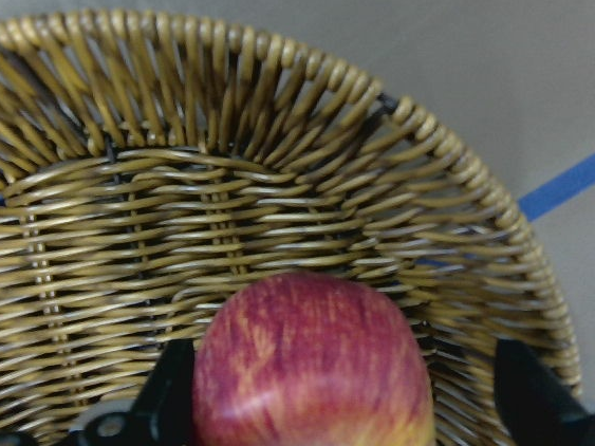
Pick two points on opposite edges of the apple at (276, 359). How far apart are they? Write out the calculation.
Actual span ~ 5.9 cm
Edges: (196, 359), (424, 359)
Span in the image = 424 - 196 = 228 px
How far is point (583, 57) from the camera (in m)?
0.166
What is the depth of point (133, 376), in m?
0.185
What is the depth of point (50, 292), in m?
0.174
